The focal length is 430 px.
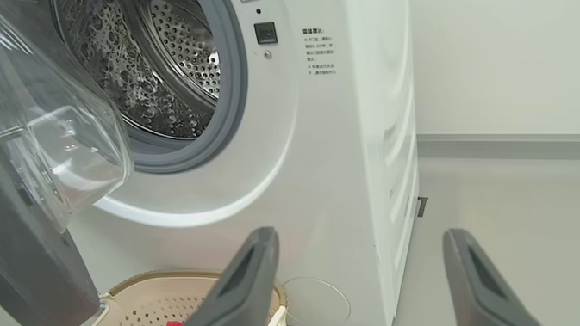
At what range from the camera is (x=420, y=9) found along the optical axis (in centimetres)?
93.3

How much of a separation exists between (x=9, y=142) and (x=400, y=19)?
23.35 inches

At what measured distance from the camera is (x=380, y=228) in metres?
0.532

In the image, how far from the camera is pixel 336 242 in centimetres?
53.6

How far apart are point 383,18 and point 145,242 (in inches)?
17.91

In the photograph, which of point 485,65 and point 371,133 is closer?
point 371,133

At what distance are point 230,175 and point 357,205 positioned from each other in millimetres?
171

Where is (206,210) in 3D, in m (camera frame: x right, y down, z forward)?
(-0.114, 0.066, 0.596)

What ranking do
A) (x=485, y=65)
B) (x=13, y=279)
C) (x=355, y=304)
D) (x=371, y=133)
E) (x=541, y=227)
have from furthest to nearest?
(x=485, y=65) → (x=541, y=227) → (x=355, y=304) → (x=371, y=133) → (x=13, y=279)

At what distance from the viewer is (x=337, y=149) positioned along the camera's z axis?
47.7cm

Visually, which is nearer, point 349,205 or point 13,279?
point 13,279

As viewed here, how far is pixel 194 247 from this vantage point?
61.5 centimetres

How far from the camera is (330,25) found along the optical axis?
426 mm

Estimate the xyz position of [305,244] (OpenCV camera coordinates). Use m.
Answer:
(0.019, 0.107, 0.551)

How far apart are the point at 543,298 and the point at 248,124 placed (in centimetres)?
53.6

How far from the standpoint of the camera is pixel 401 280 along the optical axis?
689 mm

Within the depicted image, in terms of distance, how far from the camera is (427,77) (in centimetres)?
99.7

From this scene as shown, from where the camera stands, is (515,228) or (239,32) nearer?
(239,32)

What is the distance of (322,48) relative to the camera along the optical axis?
0.437 metres

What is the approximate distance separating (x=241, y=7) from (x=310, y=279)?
34.5 centimetres

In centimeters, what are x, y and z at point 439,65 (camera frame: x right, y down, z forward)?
(34.0, -22.1, 97.3)

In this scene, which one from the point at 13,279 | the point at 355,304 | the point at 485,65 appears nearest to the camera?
the point at 13,279
